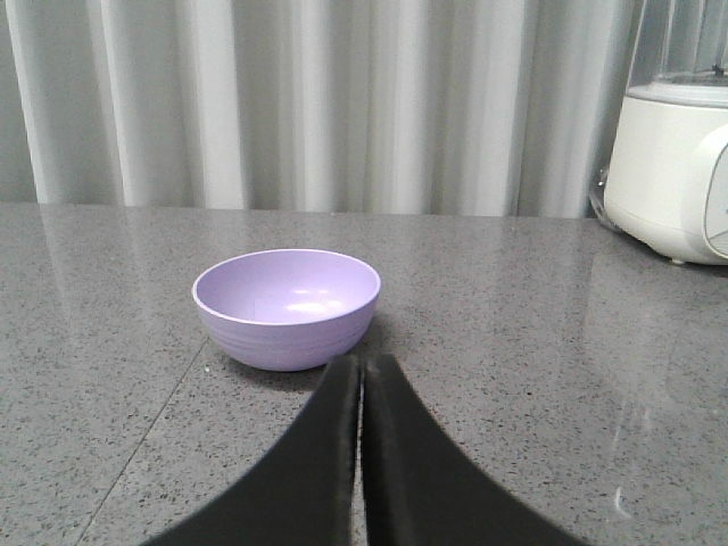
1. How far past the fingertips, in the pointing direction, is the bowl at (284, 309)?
305 millimeters
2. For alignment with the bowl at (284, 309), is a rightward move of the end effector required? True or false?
false
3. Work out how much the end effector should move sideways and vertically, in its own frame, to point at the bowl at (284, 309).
left 60 millimeters; down 133 millimeters
